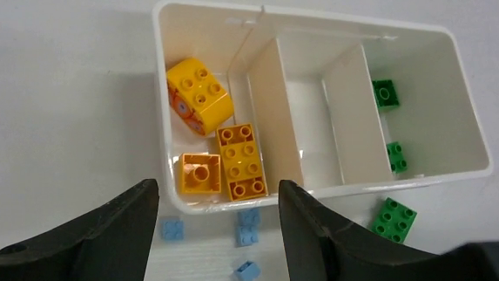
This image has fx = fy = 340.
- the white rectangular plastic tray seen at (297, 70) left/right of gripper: Right.
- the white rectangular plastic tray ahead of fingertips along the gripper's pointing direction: 19.4 cm.
